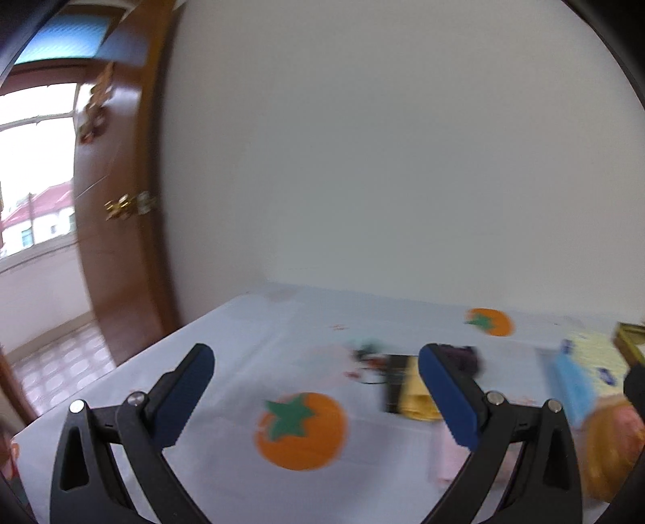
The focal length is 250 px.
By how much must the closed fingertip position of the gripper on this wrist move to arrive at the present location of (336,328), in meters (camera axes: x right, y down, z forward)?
(0.030, 0.041, 0.212)

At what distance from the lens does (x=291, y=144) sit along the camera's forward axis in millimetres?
427

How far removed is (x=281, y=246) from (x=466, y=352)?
398 mm

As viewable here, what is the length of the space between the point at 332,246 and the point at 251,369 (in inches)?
11.06

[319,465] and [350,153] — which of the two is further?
[350,153]

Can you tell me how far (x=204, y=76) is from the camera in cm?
44.4

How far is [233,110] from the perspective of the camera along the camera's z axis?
0.449 metres

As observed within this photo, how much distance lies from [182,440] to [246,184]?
1.589 feet

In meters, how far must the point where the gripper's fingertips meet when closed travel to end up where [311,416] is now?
0.110

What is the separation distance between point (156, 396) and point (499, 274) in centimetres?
47.1

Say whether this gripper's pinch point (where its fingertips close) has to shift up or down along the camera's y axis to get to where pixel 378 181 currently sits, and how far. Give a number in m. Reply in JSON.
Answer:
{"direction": "up", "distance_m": 0.193}

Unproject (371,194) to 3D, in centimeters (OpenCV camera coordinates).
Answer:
(9.6, -13.8, 40.1)

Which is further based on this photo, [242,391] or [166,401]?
[242,391]

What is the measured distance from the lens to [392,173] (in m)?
0.373

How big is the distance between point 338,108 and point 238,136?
23.3cm

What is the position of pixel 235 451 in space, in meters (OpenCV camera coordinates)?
(-0.064, 0.141, 0.151)

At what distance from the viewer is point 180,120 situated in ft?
1.698

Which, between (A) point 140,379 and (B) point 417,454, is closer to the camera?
(B) point 417,454

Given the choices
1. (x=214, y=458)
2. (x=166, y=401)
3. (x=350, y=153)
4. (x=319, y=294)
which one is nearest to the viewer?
(x=166, y=401)

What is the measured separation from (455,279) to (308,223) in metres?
0.292

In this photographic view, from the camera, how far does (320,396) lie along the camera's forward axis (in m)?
0.218

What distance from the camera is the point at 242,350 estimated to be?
28.9 centimetres

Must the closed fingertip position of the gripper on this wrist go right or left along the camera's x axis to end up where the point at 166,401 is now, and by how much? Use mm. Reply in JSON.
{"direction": "left", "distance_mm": 48}

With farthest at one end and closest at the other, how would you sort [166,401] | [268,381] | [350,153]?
[350,153], [268,381], [166,401]

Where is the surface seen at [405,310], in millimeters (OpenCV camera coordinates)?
(150, 60, 389)

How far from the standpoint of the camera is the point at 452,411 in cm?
6.7

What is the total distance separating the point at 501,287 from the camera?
347 mm
